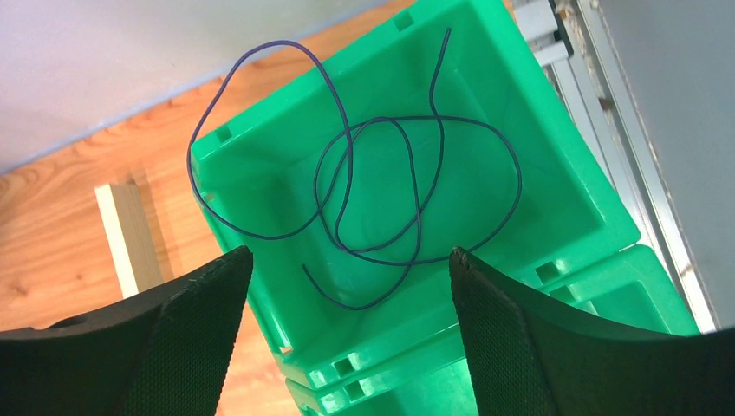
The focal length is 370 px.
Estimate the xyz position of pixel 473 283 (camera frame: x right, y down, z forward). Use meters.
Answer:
(0.034, 0.024, 0.115)

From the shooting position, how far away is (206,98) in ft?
0.82

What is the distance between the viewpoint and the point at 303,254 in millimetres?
232

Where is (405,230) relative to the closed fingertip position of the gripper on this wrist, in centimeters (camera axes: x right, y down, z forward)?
(3.0, -0.5, 7.2)

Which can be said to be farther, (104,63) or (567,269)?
(104,63)

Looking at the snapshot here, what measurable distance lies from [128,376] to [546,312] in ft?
0.28

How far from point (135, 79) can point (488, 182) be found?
220mm

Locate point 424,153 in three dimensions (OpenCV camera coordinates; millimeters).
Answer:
(35, -30, 219)

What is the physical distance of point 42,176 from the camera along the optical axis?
27.9 centimetres

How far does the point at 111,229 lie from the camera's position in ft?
0.79

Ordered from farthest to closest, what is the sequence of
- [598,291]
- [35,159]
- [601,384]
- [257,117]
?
[35,159] > [257,117] > [598,291] > [601,384]

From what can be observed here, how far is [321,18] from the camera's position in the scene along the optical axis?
8.93 inches

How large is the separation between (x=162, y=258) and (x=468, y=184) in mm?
212

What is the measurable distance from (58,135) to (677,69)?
38.5 cm

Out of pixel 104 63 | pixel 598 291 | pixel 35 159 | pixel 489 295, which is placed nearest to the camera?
pixel 489 295

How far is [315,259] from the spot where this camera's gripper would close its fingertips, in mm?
88

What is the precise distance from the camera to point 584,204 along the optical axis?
144mm

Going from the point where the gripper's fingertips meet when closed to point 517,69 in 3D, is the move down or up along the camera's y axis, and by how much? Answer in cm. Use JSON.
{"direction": "up", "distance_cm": 7.4}

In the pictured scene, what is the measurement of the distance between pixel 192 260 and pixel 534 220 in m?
0.22

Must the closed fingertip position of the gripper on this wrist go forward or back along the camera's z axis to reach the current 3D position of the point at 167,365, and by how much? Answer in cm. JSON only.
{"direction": "back", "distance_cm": 6.4}

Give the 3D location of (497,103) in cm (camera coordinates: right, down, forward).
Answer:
(6.6, -5.1, 18.4)

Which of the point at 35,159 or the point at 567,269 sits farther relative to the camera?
the point at 35,159

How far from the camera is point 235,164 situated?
0.20 meters

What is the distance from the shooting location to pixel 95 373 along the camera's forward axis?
0.06 meters

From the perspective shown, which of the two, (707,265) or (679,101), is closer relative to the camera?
(679,101)

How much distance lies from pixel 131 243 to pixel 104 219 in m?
0.02

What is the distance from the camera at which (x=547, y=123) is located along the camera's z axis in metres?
0.14
